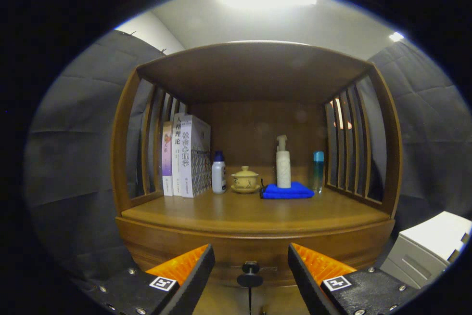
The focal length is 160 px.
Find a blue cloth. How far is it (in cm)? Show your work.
Pixel: (298, 191)
Opposite edges: (264, 190), (310, 190)
Size in the image = 310 - 264 = 46 px
Physical size ~ 12.1 cm
Distance = focal length * physical size / size in the image = 160 * 12.1 / 46 = 42.1 cm
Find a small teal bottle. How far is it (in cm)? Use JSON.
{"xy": [317, 155], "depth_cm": 44.6}
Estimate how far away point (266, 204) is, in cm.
35.1
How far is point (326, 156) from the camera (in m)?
0.53
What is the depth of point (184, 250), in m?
0.21
